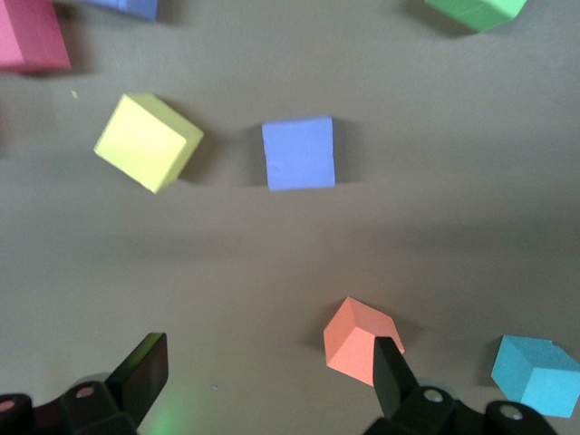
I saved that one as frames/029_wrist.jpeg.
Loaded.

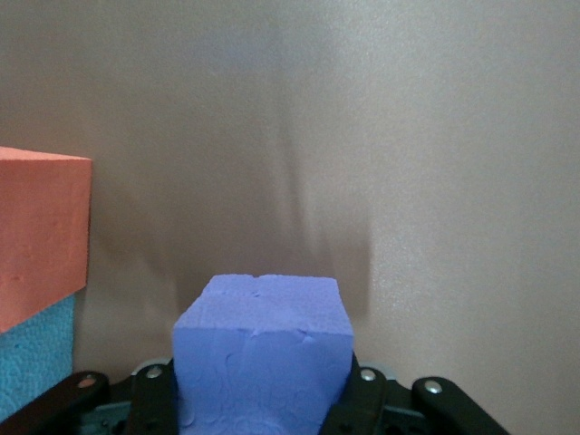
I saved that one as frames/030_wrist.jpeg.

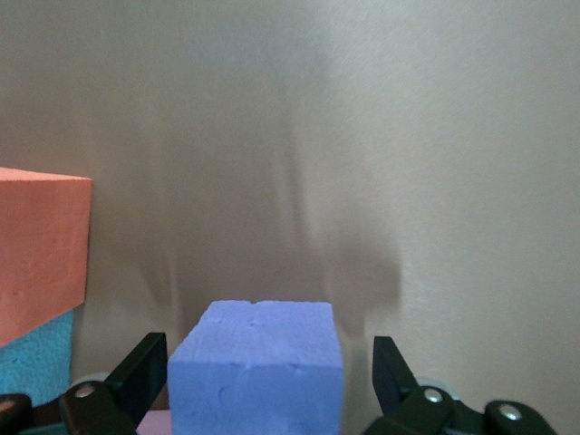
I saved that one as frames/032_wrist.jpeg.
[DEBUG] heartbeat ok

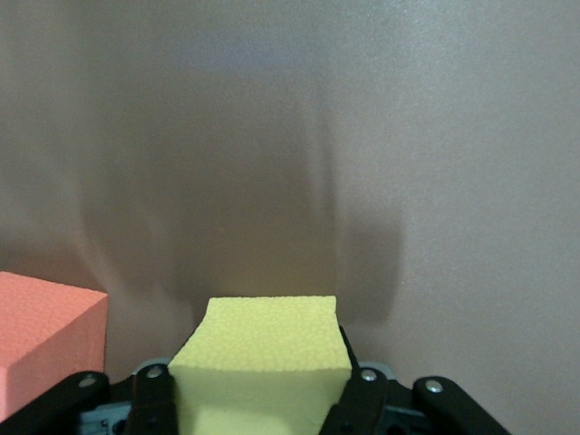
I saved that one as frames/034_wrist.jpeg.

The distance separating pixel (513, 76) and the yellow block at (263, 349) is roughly 13.9 cm.
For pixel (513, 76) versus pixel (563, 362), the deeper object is pixel (563, 362).
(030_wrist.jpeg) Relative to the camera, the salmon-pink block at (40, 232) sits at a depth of 13.2 cm.
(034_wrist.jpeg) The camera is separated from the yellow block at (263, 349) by 12.3 cm.
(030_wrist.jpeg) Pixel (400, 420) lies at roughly 10.4 cm from the camera.
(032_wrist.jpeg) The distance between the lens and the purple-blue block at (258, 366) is 10.7 cm.
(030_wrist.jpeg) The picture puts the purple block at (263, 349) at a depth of 10.7 cm.
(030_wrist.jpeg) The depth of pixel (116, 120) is 15.7 cm.
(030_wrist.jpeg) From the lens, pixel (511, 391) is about 17.0 cm away.
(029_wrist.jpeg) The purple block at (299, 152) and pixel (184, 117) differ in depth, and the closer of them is the purple block at (299, 152).
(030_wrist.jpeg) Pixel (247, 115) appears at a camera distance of 15.5 cm.
